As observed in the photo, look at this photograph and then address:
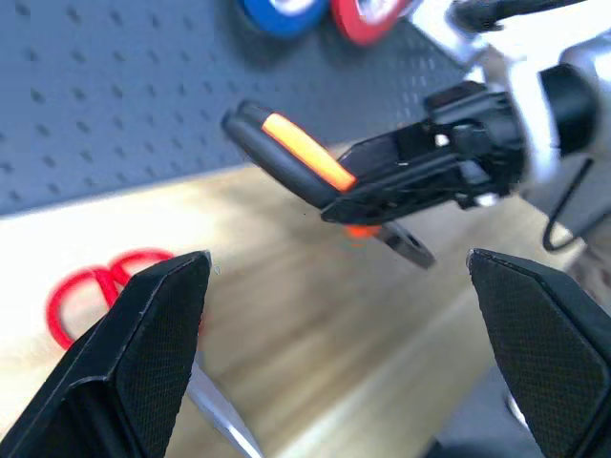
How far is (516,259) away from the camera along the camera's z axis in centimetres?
9.1

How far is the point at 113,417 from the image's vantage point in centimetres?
6.0

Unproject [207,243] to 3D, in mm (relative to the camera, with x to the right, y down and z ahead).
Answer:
(-77, 10, 303)

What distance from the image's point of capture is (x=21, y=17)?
0.23m

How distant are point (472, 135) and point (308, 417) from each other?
7.16 inches

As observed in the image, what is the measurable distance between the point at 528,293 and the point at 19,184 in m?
0.34

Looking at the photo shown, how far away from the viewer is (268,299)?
28.0cm

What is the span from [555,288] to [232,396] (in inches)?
7.65

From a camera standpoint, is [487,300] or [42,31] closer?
[487,300]

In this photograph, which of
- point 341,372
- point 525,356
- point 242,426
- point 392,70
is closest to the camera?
point 525,356

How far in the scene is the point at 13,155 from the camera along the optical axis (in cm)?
27.2

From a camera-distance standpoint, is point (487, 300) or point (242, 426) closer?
point (487, 300)

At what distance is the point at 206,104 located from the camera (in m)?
0.35

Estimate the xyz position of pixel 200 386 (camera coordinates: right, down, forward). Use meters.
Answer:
(-0.060, 0.090, 0.217)

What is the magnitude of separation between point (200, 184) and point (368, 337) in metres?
0.20

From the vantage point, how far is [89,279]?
25.0cm

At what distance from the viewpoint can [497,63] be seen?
170mm

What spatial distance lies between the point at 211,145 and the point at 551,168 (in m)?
0.30

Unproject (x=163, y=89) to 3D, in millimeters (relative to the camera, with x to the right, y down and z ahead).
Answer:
(-116, -119, 310)

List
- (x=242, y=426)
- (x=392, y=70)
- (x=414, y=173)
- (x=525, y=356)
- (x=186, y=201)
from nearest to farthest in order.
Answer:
(x=525, y=356), (x=414, y=173), (x=242, y=426), (x=186, y=201), (x=392, y=70)

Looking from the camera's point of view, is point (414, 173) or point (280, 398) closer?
point (414, 173)

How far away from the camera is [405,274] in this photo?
1.113 feet
